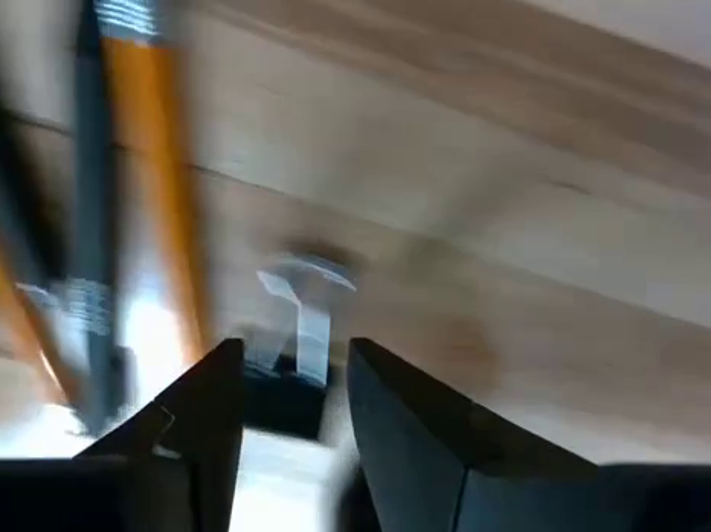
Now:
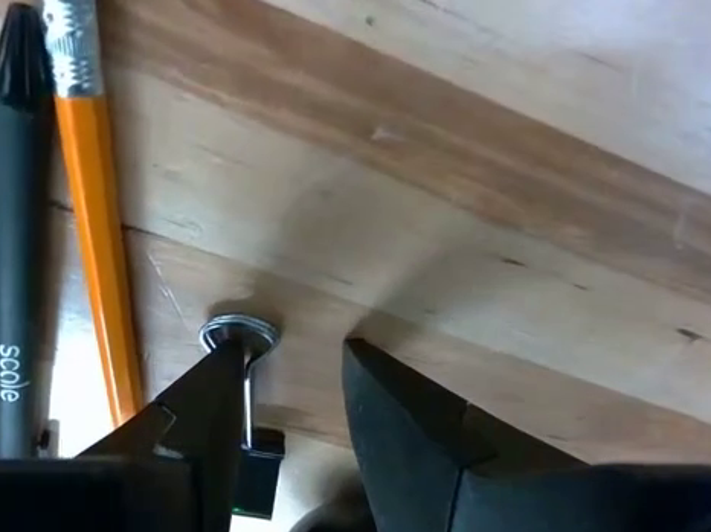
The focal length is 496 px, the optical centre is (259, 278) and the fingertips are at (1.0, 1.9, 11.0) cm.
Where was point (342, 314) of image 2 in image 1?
[396, 244]
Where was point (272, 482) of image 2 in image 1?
[317, 413]
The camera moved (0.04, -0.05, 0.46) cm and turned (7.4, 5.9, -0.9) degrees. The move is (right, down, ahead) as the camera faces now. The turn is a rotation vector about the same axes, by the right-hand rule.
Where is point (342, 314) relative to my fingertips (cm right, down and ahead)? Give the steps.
In image 1: (396, 244)
Lens distortion: small
Corrected for the turn = (396, 244) rotated by (-7.4, -5.9, 0.9) degrees = (342, 310)
Parallax in y = 310 - 314 = -4 px, too small to triangulate
Depth ~ 9.8 cm
Right of the camera = (x - centre x) * depth / focal length = (342 - 259) * 9.8 / 496 = 1.6 cm
Down from the camera = (y - centre y) * depth / focal length = (314 - 278) * 9.8 / 496 = 0.7 cm
Offset = (right, down, depth) - fingertips = (1.6, 0.7, 9.8) - (1.0, 1.9, 11.0) = (0.6, -1.2, -1.2) cm
Is that point where the fingertips would close? maybe
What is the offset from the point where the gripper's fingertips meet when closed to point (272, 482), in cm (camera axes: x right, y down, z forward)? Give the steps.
In image 1: (317, 413)
Lens distortion: small
Corrected for the turn = (317, 413) rotated by (-7.4, -5.9, 0.9) degrees = (264, 484)
Parallax in x = 264 - 272 = -8 px, too small to triangulate
Depth ~ 12.3 cm
Right of the camera = (x - centre x) * depth / focal length = (272 - 259) * 12.3 / 496 = 0.3 cm
Down from the camera = (y - centre y) * depth / focal length = (482 - 278) * 12.3 / 496 = 5.1 cm
Offset = (right, down, depth) - fingertips = (0.3, 5.1, 12.3) - (1.0, 1.9, 11.0) = (-0.7, 3.2, 1.3) cm
Is that point where the fingertips would close? no
